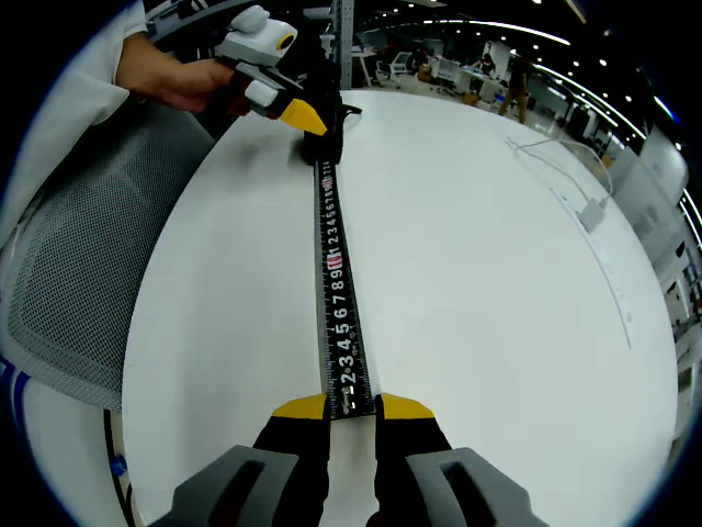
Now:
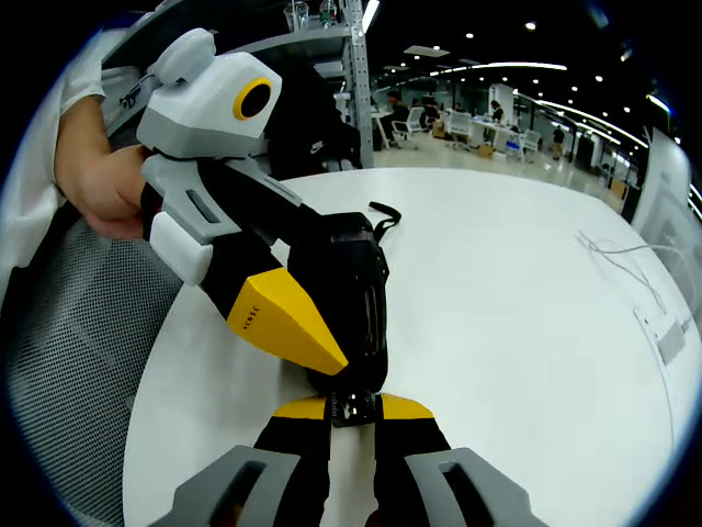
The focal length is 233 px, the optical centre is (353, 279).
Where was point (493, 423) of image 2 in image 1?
[407, 183]
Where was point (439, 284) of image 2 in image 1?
[381, 136]
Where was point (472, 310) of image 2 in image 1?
[399, 146]
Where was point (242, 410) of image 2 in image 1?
[263, 180]
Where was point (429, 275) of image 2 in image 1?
[375, 133]
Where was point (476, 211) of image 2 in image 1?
[420, 114]
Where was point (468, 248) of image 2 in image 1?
[405, 126]
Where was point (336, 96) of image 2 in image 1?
[322, 36]
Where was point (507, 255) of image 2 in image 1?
[433, 133]
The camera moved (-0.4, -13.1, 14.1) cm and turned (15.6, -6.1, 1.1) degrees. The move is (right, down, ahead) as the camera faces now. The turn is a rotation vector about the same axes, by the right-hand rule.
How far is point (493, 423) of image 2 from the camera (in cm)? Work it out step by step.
Match in image 1: (407, 183)
Lens distortion: too large to triangulate
Estimated depth ≈ 10.6 cm
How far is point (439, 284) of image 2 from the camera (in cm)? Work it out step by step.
Match in image 1: (381, 136)
Lens distortion: too large to triangulate
Estimated depth ≈ 19.6 cm
